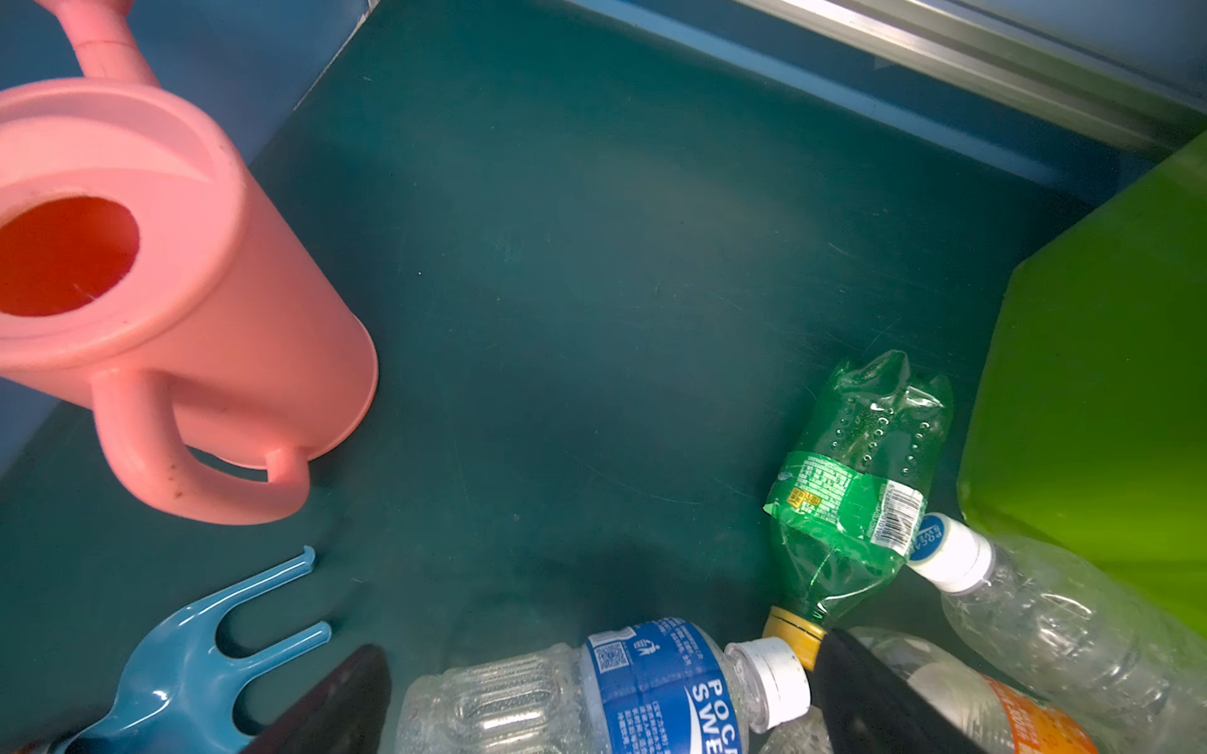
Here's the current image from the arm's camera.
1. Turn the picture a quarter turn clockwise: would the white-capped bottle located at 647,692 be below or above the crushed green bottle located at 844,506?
Above.
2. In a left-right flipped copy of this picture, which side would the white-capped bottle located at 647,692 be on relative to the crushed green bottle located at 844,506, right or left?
Right.
